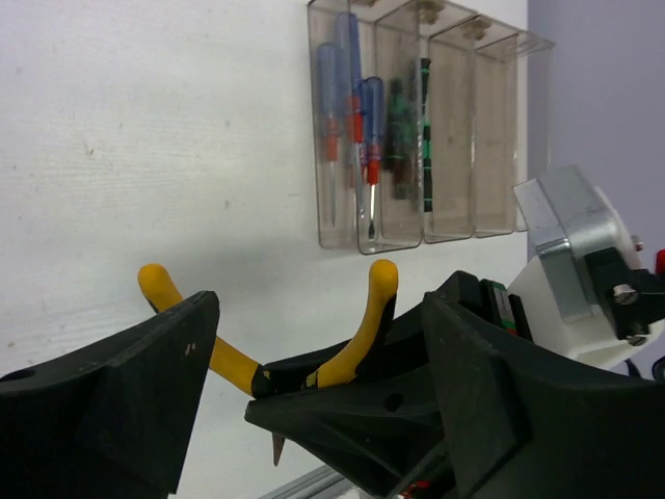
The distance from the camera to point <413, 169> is 0.403 m.
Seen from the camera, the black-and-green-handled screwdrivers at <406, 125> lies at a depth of 0.402 m.
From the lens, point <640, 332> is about 0.120 m away.
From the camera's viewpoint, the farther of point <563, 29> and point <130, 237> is point <563, 29>.
